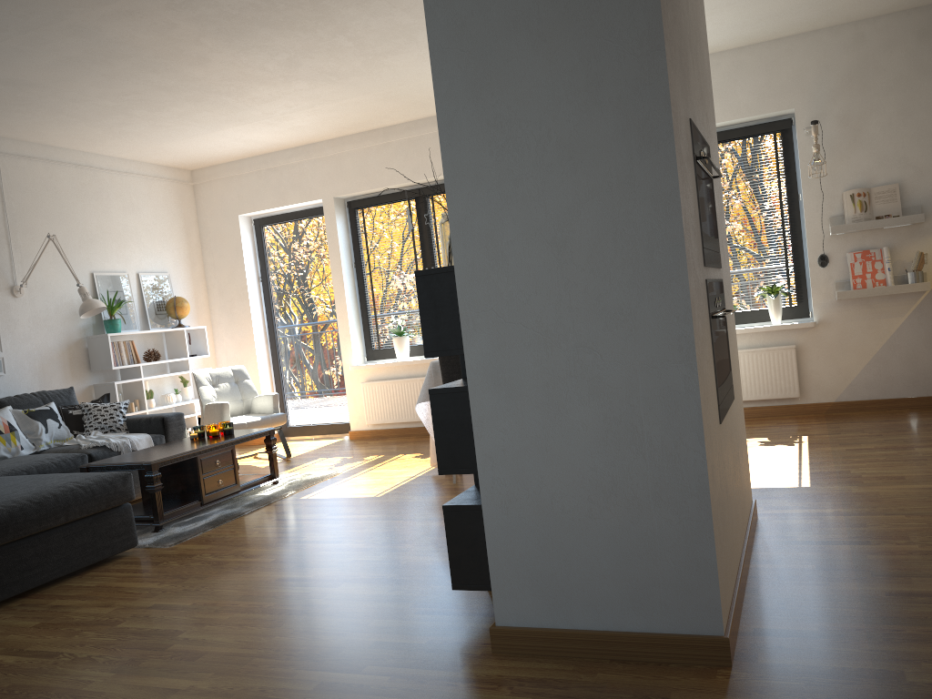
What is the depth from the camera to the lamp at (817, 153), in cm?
578.8
